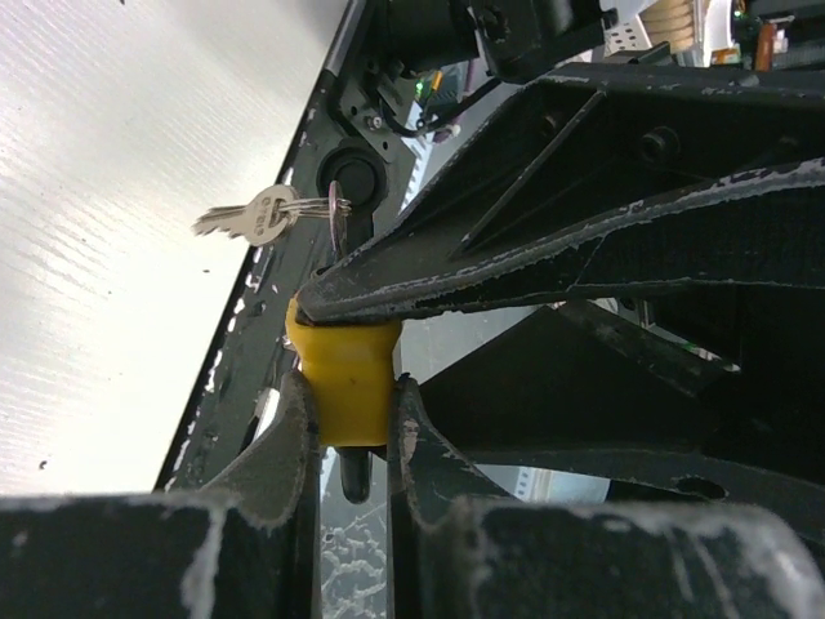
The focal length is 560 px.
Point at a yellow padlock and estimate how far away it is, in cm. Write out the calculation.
Location: (347, 366)
Edges: (302, 371), (394, 381)
Apparent span = √((394 − 302)² + (381 − 371)²) = 93 px
Physical span ≈ 2.2 cm
Depth = focal length × physical span ÷ apparent span = 560 × 2.2 ÷ 93 = 13.2 cm
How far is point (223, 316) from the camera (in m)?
0.321
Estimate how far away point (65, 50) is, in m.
0.245
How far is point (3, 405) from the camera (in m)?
0.235
